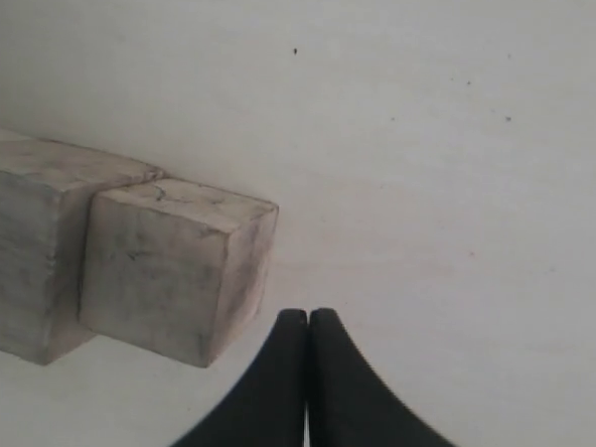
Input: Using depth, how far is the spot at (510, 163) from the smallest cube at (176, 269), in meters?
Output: Close to 0.095 meters.
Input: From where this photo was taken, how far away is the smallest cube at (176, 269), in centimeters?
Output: The depth is 12.7 centimeters.
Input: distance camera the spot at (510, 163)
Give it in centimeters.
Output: The camera is 13.8 centimeters from the spot at (510, 163).
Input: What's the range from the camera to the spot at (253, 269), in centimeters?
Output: Looks like 14.8 centimeters.
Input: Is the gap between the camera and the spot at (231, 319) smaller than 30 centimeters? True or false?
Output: true
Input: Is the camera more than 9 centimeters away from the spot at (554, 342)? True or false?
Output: true
